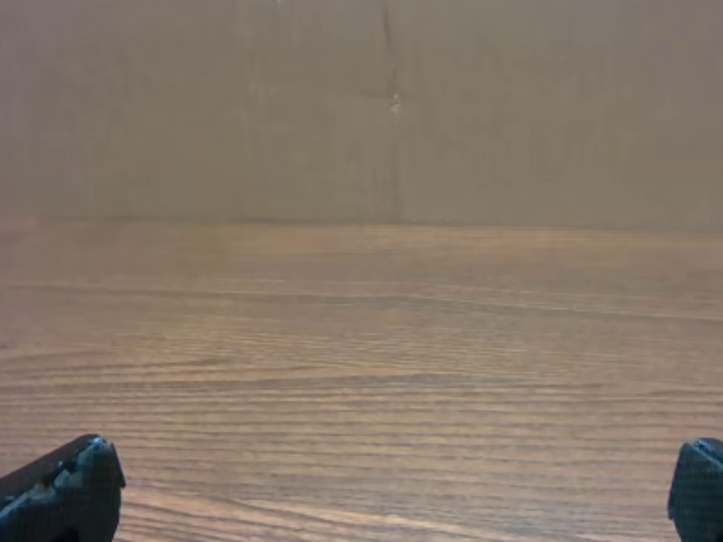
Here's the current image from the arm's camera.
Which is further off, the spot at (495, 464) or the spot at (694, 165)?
The spot at (694, 165) is further away.
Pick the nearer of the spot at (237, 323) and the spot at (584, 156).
I'd say the spot at (237, 323).
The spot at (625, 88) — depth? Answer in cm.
The camera is 53.0 centimeters from the spot at (625, 88).
